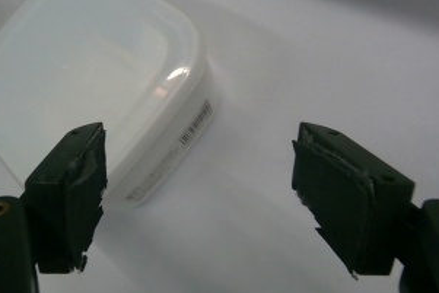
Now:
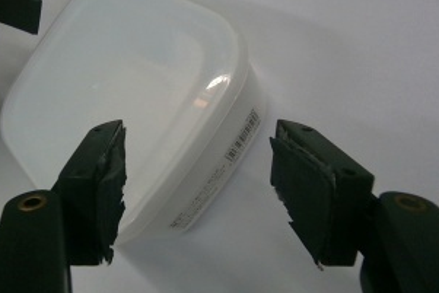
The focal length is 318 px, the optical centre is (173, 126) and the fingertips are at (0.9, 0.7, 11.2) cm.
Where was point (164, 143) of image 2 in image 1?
[126, 125]
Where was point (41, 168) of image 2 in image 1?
[8, 140]
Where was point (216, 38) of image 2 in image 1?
[179, 35]
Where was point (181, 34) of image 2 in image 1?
[148, 26]
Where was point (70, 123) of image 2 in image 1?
[38, 99]
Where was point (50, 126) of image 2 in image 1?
[17, 101]
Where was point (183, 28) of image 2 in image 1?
[150, 22]
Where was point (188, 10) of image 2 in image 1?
[156, 6]
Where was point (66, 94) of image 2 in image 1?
[34, 71]
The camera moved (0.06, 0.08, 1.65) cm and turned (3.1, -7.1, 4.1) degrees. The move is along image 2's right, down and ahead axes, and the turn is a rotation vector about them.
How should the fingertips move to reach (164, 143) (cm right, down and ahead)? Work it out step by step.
Match in image 1: (126, 125)
Lens distortion: small
Corrected for the turn = (126, 125) rotated by (-3.1, 7.1, -4.1) degrees = (166, 144)
Shift in x = 166 - 164 = 2 px, too small to triangulate
Estimated depth: about 12.4 cm
Right of the camera = (x - centre x) * depth / focal length = (164 - 173) * 12.4 / 318 = -0.4 cm
Down from the camera = (y - centre y) * depth / focal length = (143 - 126) * 12.4 / 318 = 0.7 cm
From the fingertips = (right, down, depth) - fingertips = (-0.4, 0.7, 12.4) - (0.9, 0.7, 11.2) = (-1.3, 0.0, 1.2) cm
Between the fingers? maybe
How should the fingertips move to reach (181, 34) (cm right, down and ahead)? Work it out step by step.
Match in image 1: (148, 26)
Lens distortion: small
Corrected for the turn = (148, 26) rotated by (-3.1, 7.1, -4.1) degrees = (181, 46)
Shift in y = 46 - 34 = 12 px
Pixels from centre = 46 - 126 = -80 px
Depth = (focal length * move down - pixels from centre * move ahead) / shift = (318 * 0.08 - (-80) * 1.65) / 12 = (25.44 - (-132)) / 12 = 157.44 / 12 = 13.1 cm
Right of the camera = (x - centre x) * depth / focal length = (181 - 173) * 13.1 / 318 = 0.3 cm
Down from the camera = (y - centre y) * depth / focal length = (34 - 126) * 13.1 / 318 = -3.8 cm
From the fingertips = (right, down, depth) - fingertips = (0.3, -3.8, 13.1) - (0.9, 0.7, 11.2) = (-0.6, -4.5, 1.9) cm
Between the fingers? no
